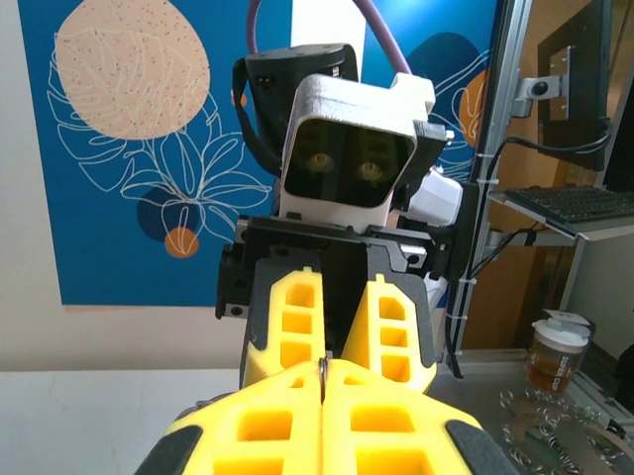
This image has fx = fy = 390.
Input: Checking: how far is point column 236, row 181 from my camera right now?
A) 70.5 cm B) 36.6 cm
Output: A
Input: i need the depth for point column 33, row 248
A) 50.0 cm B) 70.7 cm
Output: B
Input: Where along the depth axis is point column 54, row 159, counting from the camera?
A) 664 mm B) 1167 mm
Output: A
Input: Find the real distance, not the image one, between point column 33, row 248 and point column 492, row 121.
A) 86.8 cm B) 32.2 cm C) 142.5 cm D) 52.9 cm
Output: A
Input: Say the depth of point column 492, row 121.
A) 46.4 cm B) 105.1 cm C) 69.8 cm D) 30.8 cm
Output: C
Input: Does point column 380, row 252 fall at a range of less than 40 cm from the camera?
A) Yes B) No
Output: A
